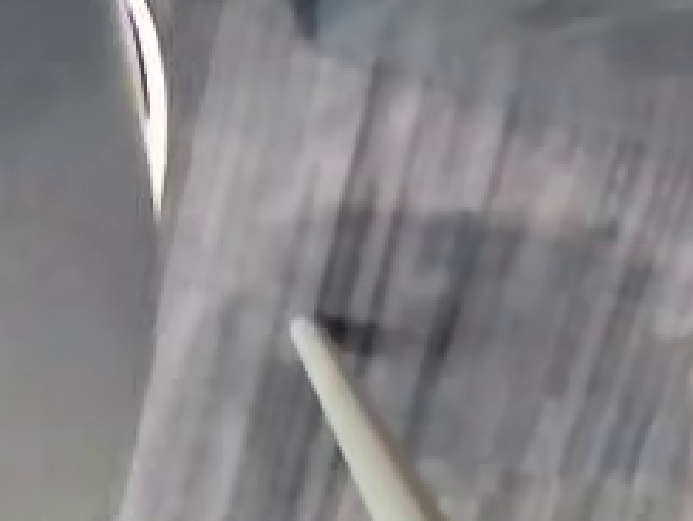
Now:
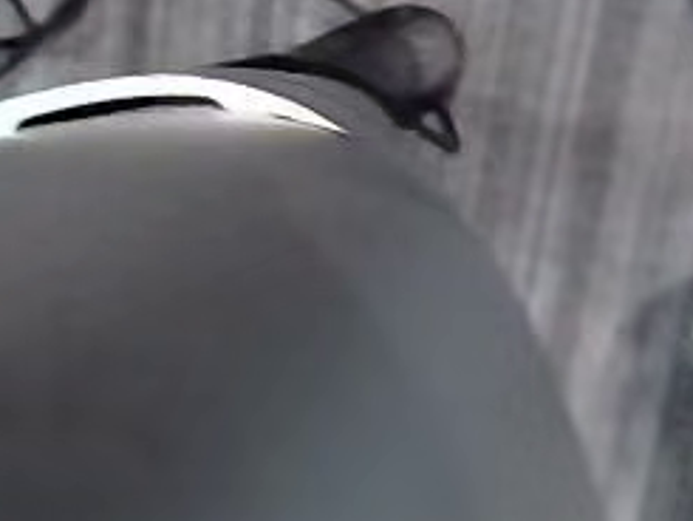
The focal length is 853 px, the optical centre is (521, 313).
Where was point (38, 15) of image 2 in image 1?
out of view
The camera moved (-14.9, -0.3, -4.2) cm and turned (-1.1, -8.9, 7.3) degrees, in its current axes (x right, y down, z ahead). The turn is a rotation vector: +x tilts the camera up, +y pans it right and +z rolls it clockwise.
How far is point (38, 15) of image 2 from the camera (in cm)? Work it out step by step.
Same point in image 1: out of view, so can't triangulate
Estimated depth ~ 59.5 cm
